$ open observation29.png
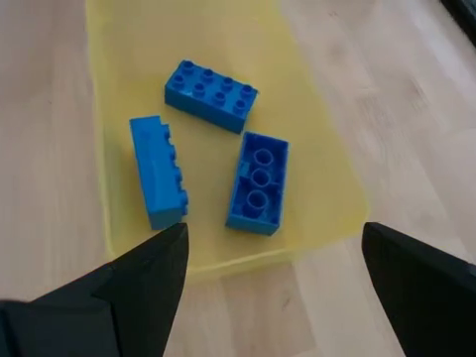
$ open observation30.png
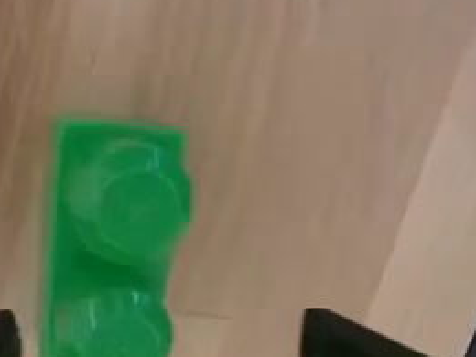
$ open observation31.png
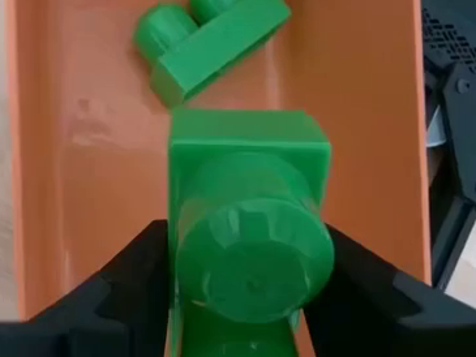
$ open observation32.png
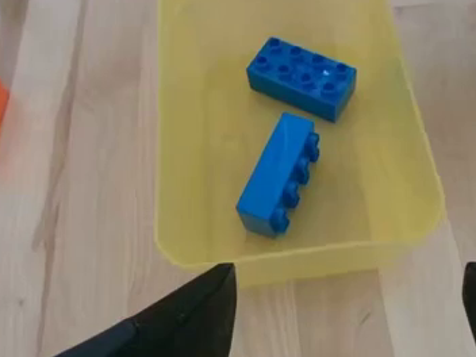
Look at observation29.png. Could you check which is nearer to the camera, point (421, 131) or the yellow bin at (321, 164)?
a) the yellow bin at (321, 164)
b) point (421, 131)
a

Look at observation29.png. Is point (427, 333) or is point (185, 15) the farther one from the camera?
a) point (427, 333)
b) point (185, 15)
b

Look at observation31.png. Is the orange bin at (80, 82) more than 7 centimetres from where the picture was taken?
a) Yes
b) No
a

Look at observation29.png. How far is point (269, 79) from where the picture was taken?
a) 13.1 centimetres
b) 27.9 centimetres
b

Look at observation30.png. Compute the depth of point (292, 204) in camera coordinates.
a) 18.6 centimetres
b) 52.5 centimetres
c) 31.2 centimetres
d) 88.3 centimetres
a

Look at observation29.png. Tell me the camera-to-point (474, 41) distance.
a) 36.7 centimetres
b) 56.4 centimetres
a

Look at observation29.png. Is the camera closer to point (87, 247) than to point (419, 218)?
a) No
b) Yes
b

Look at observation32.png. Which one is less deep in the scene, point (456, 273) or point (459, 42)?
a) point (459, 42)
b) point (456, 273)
b

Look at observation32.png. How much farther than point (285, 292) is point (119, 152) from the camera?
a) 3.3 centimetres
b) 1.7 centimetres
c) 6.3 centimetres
c

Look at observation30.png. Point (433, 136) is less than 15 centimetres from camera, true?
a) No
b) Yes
a

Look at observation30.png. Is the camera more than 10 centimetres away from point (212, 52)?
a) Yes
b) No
a

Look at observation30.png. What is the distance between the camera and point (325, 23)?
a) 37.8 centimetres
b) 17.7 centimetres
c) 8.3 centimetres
b

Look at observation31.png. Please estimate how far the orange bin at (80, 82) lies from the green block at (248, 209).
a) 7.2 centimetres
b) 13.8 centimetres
b

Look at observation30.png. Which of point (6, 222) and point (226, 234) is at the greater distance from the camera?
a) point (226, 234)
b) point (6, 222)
a

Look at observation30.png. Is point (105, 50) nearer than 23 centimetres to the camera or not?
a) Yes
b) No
a

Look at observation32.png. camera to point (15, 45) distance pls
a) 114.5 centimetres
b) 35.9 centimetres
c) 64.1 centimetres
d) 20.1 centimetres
b

